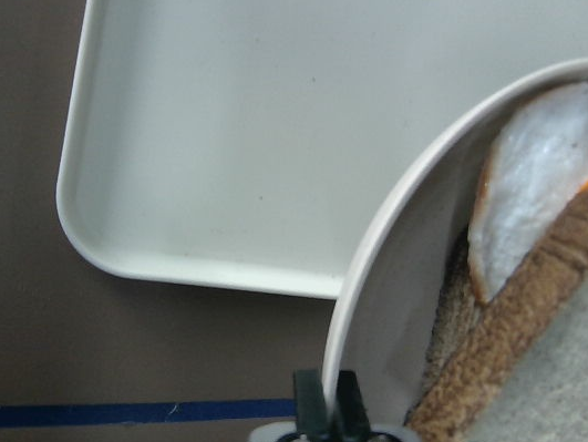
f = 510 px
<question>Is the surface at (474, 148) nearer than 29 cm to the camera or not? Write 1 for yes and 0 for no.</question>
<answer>1</answer>
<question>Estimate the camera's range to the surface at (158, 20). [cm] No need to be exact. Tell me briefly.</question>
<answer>Relative to the camera, the surface at (158, 20) sits at a depth of 22 cm.</answer>
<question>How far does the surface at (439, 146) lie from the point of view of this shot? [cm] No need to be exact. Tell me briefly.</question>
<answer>Seen from the camera, the surface at (439, 146) lies at a depth of 15 cm.</answer>
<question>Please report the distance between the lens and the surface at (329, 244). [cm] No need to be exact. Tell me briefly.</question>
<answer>The distance from the camera to the surface at (329, 244) is 27 cm.</answer>
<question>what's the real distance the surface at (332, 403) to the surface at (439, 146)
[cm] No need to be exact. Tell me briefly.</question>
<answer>The surface at (439, 146) lies at a distance from the surface at (332, 403) of about 8 cm.</answer>
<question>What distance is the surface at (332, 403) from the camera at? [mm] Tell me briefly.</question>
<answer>The estimated depth of the surface at (332, 403) from the camera is 140 mm.</answer>
